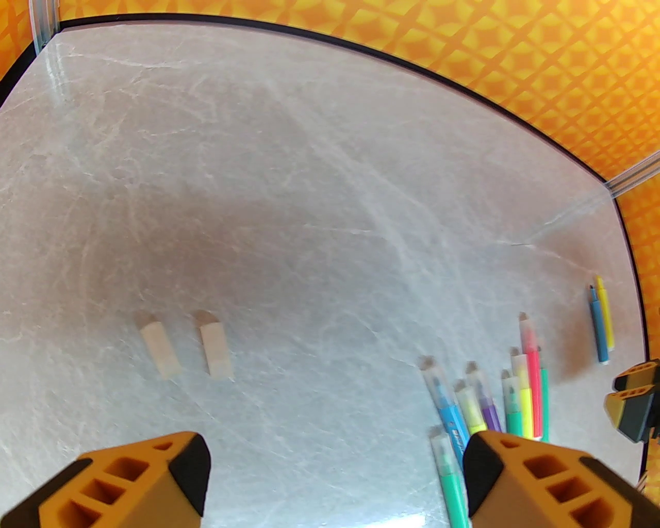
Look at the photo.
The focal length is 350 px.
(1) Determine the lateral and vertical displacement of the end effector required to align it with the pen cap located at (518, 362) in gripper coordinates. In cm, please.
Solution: Right by 20.4 cm, down by 13.1 cm.
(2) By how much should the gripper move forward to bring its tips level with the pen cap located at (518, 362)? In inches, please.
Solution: Approximately 6.3 in.
